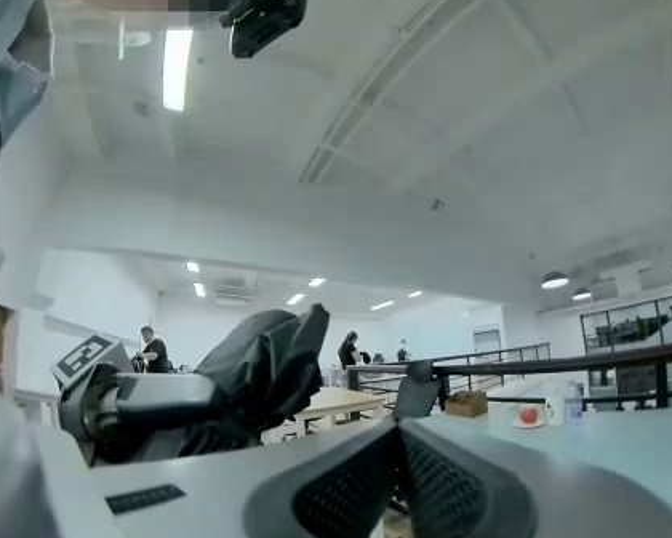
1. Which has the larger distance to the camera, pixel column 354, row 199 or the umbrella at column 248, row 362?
pixel column 354, row 199
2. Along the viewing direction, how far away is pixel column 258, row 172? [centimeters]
320.7 cm
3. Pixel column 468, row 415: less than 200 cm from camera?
yes
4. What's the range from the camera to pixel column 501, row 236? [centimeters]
427.0 cm
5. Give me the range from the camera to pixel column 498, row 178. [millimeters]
3016 mm
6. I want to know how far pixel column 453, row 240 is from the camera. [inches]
161.8 in
